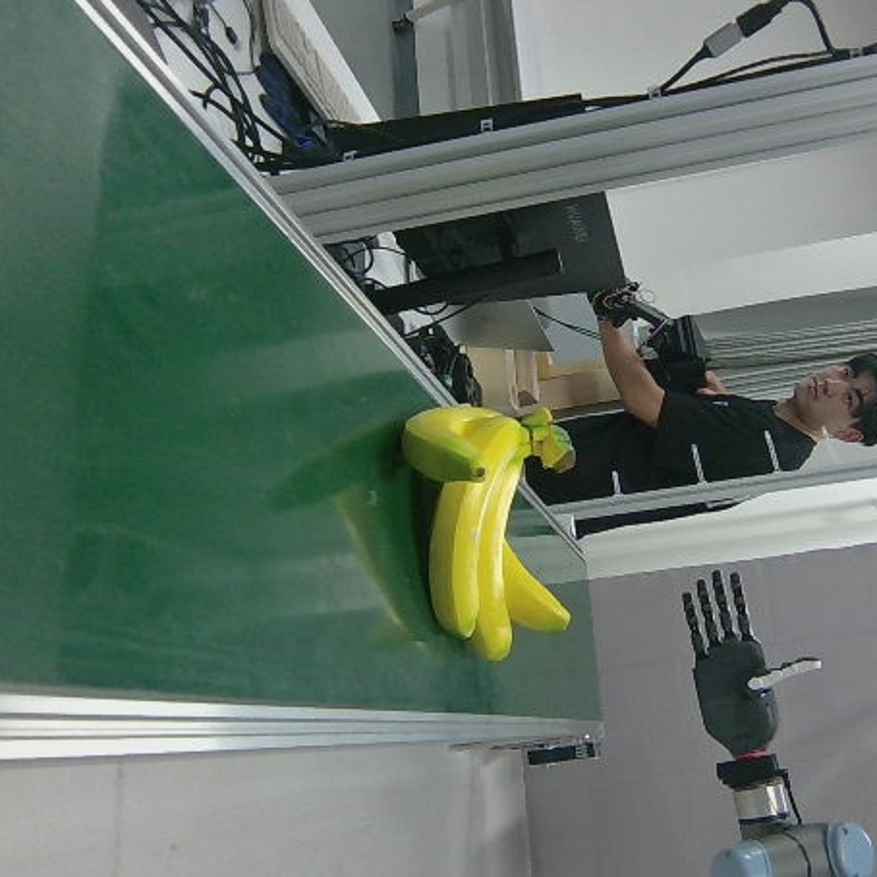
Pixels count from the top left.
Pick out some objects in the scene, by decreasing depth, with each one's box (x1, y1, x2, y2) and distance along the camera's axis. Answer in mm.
1. black computer monitor: [371, 193, 626, 313]; 1379 mm
2. yellow banana bunch: [402, 406, 570, 661]; 693 mm

